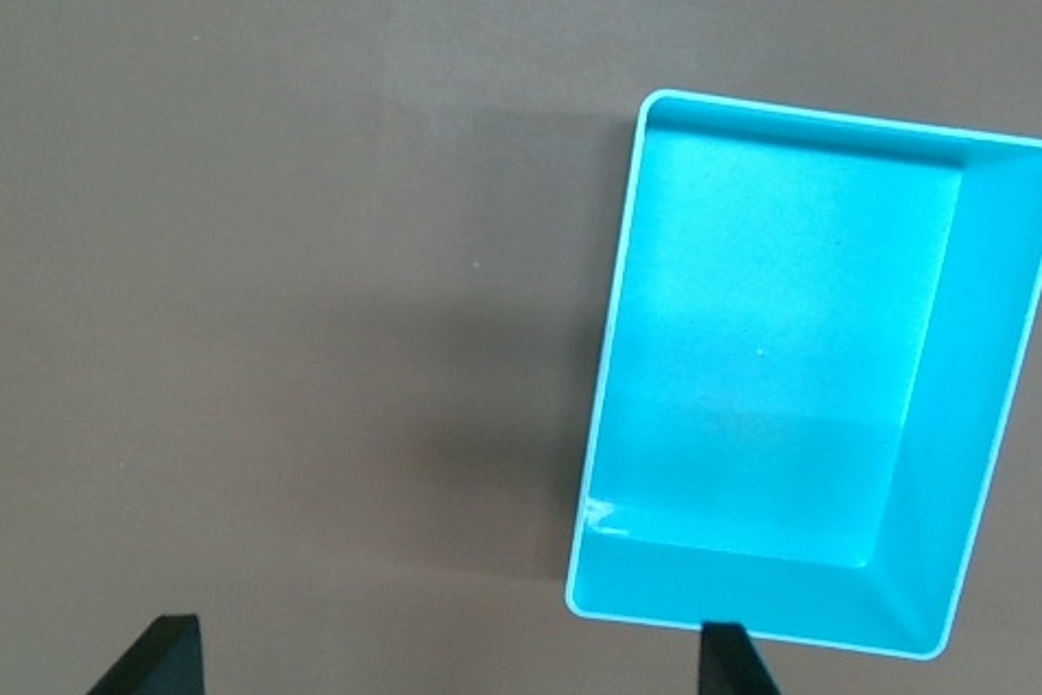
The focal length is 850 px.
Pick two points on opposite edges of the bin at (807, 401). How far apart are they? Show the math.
Real size: about 25.3 cm
Edges: (604, 346), (1007, 408)
Apparent size = sqrt((1007 - 604)^2 + (408 - 346)^2) = 408 px
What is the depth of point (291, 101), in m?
0.56
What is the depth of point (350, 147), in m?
0.57
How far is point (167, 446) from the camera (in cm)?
61.9
